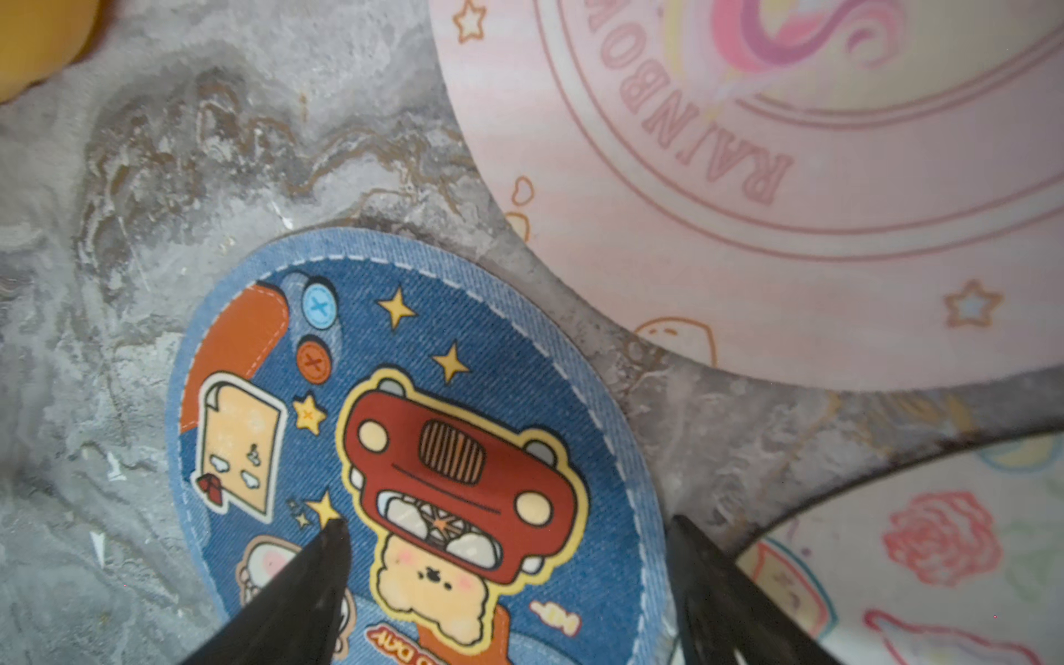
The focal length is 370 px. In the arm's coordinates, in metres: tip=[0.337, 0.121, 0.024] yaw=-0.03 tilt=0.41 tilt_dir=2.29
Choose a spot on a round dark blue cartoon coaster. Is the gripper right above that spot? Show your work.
Round dark blue cartoon coaster: pixel (382, 393)
Spot straight below the gripper: (527, 510)
Gap right in the image ≈ -0.046 m
Gap up in the image ≈ 0.029 m
Image right, in the arm's axes = (cos(yaw), sin(yaw)) = (cos(-0.03), sin(-0.03)) = (1.000, -0.030)
Image up, in the arm's axes = (-sin(yaw), cos(yaw)) = (0.030, 1.000)
Move = gap right * image right + gap up * image up = -0.046 * (1.000, -0.030) + 0.029 * (0.030, 1.000) = (-0.045, 0.030) m
Goal = tip + move = (0.337, 0.121) + (-0.045, 0.030) = (0.292, 0.151) m
Distance to move = sqrt((-0.045)^2 + 0.030^2) = 0.054 m
Lined up (within 0.02 m)? 0.054 >= 0.02, so no
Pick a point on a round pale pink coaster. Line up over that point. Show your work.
Round pale pink coaster: pixel (781, 174)
Spot straight below the gripper: (527, 510)
Gap right in the image ≈ 0.053 m
Gap up in the image ≈ 0.083 m
Image right, in the arm's axes = (cos(yaw), sin(yaw)) = (cos(-0.03), sin(-0.03)) = (1.000, -0.030)
Image up, in the arm's axes = (-sin(yaw), cos(yaw)) = (0.030, 1.000)
Move = gap right * image right + gap up * image up = 0.053 * (1.000, -0.030) + 0.083 * (0.030, 1.000) = (0.055, 0.081) m
Goal = tip + move = (0.337, 0.121) + (0.055, 0.081) = (0.392, 0.202) m
Distance to move = sqrt(0.055^2 + 0.081^2) = 0.098 m
Lined up already (within 0.02 m)? 0.098 >= 0.02, so no
